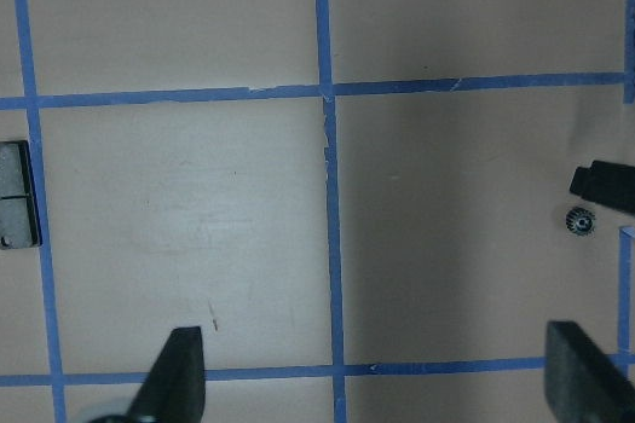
I need to move sideways to line up with the small black bearing gear located at (581, 220), and the move is 193 mm to the right.
Looking down the gripper's axis, the fingertips are behind the small black bearing gear located at (581, 220) by 296 mm.
